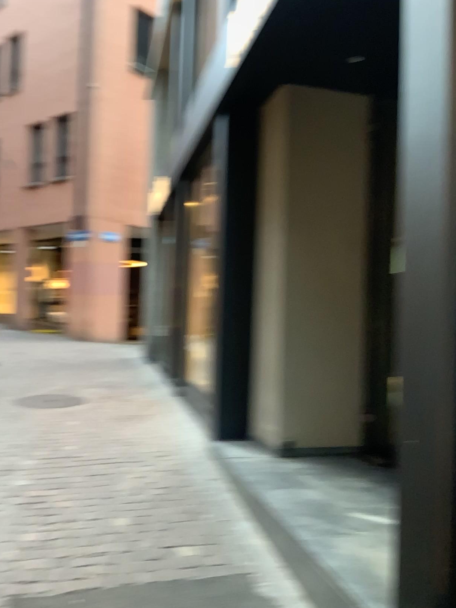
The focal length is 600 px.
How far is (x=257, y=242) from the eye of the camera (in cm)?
467

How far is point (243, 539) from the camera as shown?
3.03m

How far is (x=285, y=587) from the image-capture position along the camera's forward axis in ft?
8.30

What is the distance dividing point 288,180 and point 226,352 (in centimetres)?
138

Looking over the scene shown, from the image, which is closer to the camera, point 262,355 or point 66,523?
point 66,523

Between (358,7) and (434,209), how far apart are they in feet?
6.39

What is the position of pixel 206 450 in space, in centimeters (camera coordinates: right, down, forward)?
(-16, 111, 457)

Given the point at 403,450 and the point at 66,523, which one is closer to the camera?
the point at 403,450

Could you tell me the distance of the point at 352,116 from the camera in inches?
173

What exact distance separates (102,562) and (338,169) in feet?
9.85

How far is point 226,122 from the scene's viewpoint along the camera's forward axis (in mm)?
4622

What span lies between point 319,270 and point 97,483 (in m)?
2.06

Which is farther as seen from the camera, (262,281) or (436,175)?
(262,281)

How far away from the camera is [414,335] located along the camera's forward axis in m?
1.68

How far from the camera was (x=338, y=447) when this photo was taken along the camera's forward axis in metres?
4.25

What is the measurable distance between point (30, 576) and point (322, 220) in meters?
2.88

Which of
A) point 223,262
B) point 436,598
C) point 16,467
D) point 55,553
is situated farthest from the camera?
point 223,262

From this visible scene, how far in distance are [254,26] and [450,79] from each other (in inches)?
82.3

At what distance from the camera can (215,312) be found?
4.73 metres

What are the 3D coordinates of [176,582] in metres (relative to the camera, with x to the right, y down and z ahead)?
(-0.22, 1.19, 2.60)

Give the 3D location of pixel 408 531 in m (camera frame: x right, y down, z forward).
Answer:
(0.52, 0.65, 1.73)

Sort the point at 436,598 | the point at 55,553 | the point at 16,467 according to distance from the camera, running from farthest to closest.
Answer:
the point at 16,467 → the point at 55,553 → the point at 436,598

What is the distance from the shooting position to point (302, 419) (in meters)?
4.22
